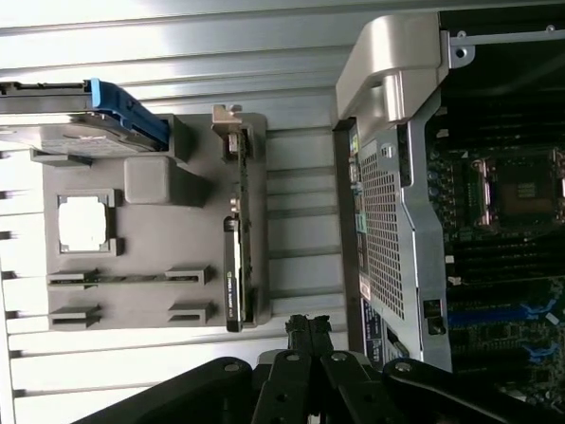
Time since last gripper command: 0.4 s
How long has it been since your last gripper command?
It has been 0.4 s since my last gripper command.
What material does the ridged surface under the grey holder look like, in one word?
Metal
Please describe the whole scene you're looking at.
I'm looking down at a ridged metallic surface with a grey holder on the left that keeps several computer parts in slots. On the right is an open computer case with a silver metal frame and a dark circuit board inside. My black gripper reaches in from the bottom edge, and its fingers look close together.
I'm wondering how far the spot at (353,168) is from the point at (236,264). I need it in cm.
Best guess: 13.8 centimeters.
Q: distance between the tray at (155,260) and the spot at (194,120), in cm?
My estimate is 14.2 centimeters.
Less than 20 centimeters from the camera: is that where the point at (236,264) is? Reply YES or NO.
NO
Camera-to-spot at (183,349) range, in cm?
37.4 centimeters or so.
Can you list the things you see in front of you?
I see a grey holder with computer parts in it, including a hard drive with a blue end, a CPU and upright circuit boards, next to an open computer case, with a black gripper at the bottom.
